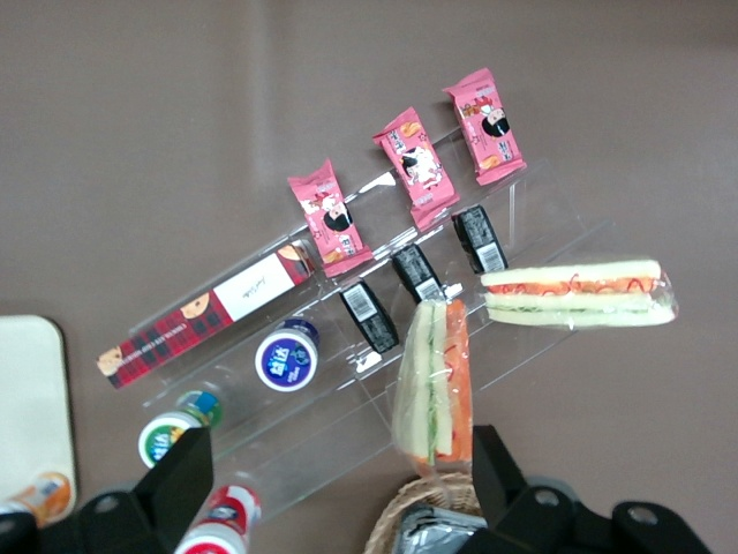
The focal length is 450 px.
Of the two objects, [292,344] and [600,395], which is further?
[600,395]

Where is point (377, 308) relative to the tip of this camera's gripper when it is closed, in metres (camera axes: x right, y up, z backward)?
(0.013, 0.023, -0.280)

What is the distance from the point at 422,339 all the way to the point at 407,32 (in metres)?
0.396

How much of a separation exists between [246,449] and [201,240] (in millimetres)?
276

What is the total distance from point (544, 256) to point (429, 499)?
1.112ft

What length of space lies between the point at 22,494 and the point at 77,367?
0.153 m

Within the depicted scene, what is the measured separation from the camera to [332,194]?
1.630 feet

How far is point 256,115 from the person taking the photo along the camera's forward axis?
0.552m

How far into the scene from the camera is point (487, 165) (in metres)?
0.503

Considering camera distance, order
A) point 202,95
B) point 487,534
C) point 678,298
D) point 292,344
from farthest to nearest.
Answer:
point 678,298 > point 202,95 > point 292,344 > point 487,534

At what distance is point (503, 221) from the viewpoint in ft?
1.875

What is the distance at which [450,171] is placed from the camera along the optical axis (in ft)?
1.835

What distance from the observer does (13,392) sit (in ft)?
1.846

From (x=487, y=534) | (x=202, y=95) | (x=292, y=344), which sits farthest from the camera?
(x=202, y=95)

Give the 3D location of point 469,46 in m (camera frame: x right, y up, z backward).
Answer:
(0.121, 0.291, -0.556)

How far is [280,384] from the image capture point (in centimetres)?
42.3

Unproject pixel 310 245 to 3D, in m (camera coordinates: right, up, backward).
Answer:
(-0.078, 0.040, -0.552)

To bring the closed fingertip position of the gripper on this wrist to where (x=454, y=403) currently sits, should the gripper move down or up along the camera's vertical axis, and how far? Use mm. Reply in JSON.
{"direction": "down", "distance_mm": 47}

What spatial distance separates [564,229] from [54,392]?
0.690m

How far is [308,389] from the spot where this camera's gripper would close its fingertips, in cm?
43.2

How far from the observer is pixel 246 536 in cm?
37.6

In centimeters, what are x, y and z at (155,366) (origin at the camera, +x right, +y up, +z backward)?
(-22.9, -9.3, -46.1)

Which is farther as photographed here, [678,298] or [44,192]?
[678,298]

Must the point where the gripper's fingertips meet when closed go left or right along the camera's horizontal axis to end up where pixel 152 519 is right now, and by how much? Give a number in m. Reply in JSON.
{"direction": "left", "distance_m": 0.043}

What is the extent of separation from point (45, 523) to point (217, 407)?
26.8 cm

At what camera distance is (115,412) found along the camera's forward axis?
1.874 ft

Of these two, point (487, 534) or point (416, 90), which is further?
point (416, 90)
